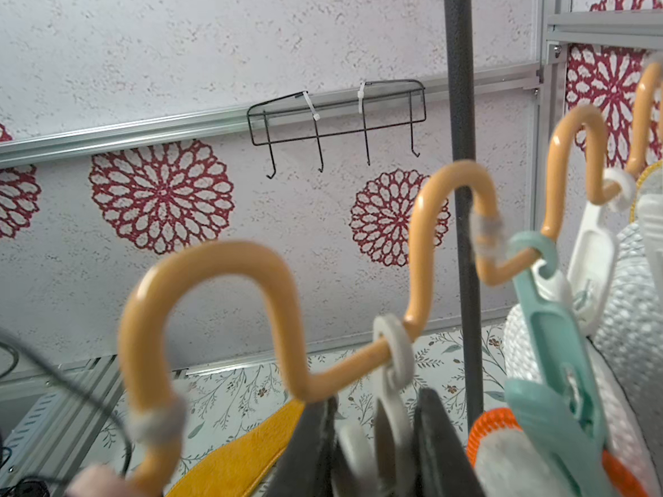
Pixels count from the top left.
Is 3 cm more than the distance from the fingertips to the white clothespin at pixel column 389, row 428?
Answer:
Yep.
